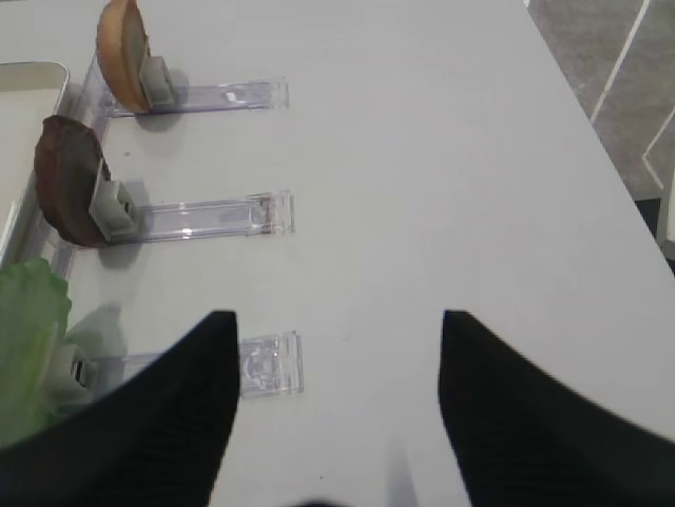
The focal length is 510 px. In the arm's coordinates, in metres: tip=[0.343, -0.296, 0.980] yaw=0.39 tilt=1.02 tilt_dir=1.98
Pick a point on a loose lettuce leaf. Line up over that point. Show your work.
Loose lettuce leaf: at (26, 338)
Going straight down, the gripper lands at: (348, 506)
Offset right in the image ≈ -0.169 m
Offset up in the image ≈ 0.070 m
Image right, in the arm's axes = (cos(yaw), sin(yaw)) = (cos(0.39), sin(0.39)) = (0.925, 0.380)
Image up, in the arm's axes = (-sin(yaw), cos(yaw)) = (-0.380, 0.925)
Move = offset right · image right + offset up · image up = -0.169 · (0.925, 0.380) + 0.070 · (-0.380, 0.925) = (-0.183, 0.001) m
Target = tip + move = (0.343, -0.296) + (-0.183, 0.001) = (0.160, -0.295) m
Distance to move = √((-0.183)² + 0.001²) = 0.183 m
Lined up before the move (within 0.02 m)? 0.183 ≥ 0.02, so no
